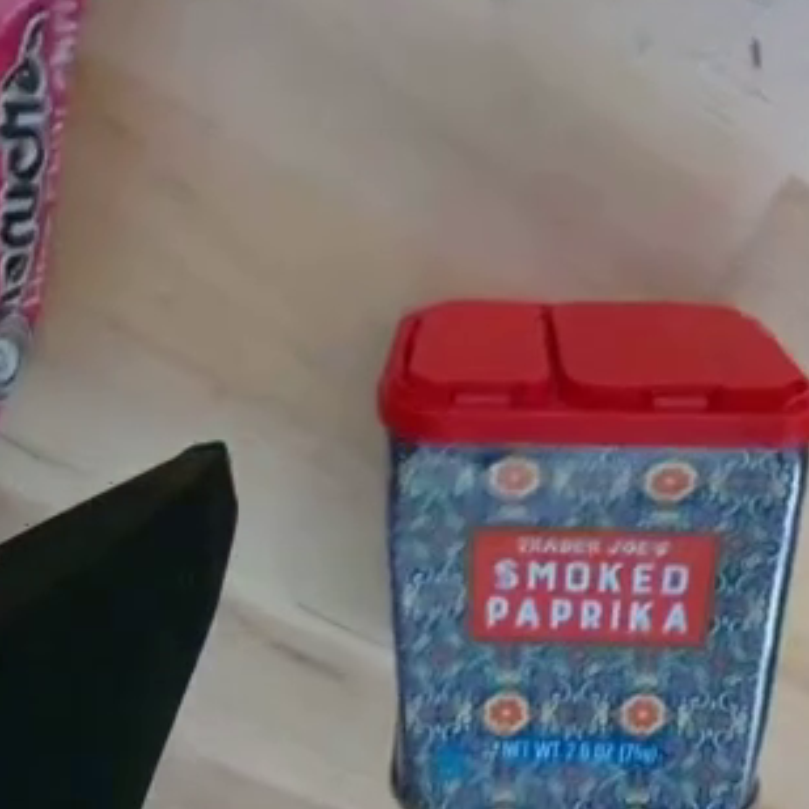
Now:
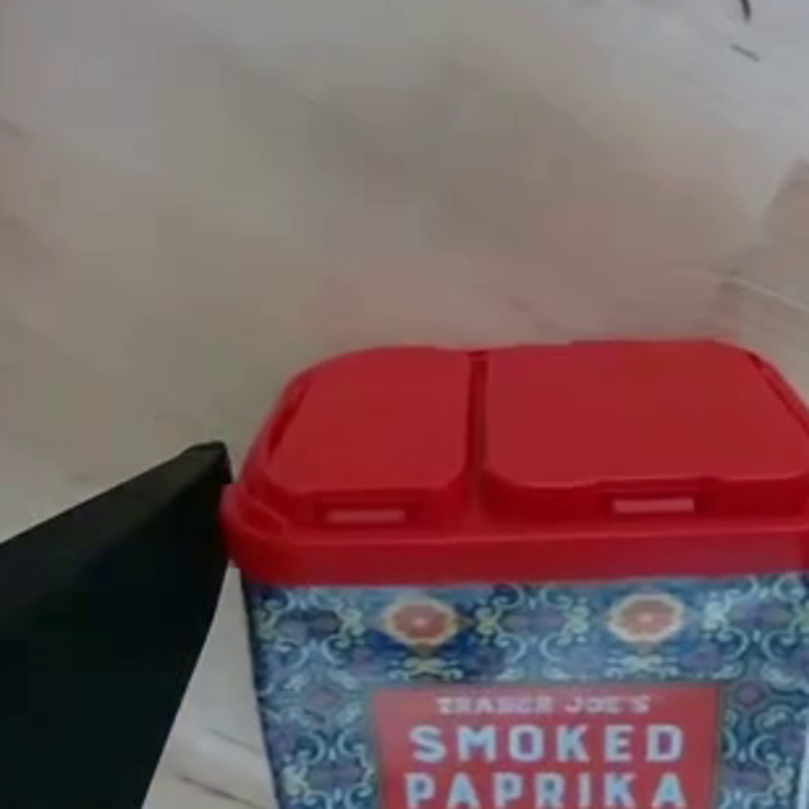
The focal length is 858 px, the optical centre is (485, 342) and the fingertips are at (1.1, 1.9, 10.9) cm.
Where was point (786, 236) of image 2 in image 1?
[779, 233]
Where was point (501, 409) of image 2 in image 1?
[571, 338]
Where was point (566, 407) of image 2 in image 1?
[616, 340]
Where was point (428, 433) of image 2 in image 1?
[521, 349]
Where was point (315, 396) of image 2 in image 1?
[429, 328]
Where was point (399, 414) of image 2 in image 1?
[495, 340]
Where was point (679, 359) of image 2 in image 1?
[698, 314]
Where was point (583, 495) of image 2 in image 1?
[632, 393]
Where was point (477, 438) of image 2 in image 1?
[556, 355]
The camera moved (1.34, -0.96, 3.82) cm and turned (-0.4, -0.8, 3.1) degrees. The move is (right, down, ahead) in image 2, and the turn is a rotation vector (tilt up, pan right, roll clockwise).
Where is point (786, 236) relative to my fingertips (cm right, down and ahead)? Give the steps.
Match in image 1: (779, 233)
Lens distortion: small
Without the rotation = (779, 233) rotated by (0.4, 0.8, -3.1) degrees = (786, 210)
Shift in y = 210 - 236 = -26 px
Pixels from centre = 210 - 342 = -132 px
Depth = (focal length * move down - pixels from centre * move ahead) / shift = (858 * (-0.96) - (-132) * 3.82) / (-26) = (-823.68 - (-504.24)) / (-26) = -319.44 / (-26) = 12.3 cm
Right of the camera = (x - centre x) * depth / focal length = (786 - 485) * 12.3 / 858 = 4.3 cm
Down from the camera = (y - centre y) * depth / focal length = (236 - 342) * 12.3 / 858 = -1.5 cm
Offset = (right, down, depth) - fingertips = (4.3, -1.5, 12.3) - (1.1, 1.9, 10.9) = (3.2, -3.4, 1.4) cm
Would closing now pinch that exact spot? no
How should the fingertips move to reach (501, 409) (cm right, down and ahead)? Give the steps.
Match in image 1: (571, 338)
Lens distortion: small
Without the rotation = (571, 338) rotated by (0.4, 0.8, -3.1) degrees = (583, 327)
Shift in x = 583 - 501 = 82 px
Pixels from centre = 583 - 485 = 98 px
Depth = (focal length * move right - pixels from centre * move ahead) / shift = (858 * 1.34 - 98 * 3.82) / 82 = (1149.72 - 374.36) / 82 = 775.36 / 82 = 9.5 cm
Right of the camera = (x - centre x) * depth / focal length = (501 - 485) * 9.5 / 858 = 0.2 cm
Down from the camera = (y - centre y) * depth / focal length = (409 - 342) * 9.5 / 858 = 0.7 cm
Offset = (right, down, depth) - fingertips = (0.2, 0.7, 9.5) - (1.1, 1.9, 10.9) = (-0.9, -1.2, -1.4) cm
Would closing now pinch that exact spot? maybe
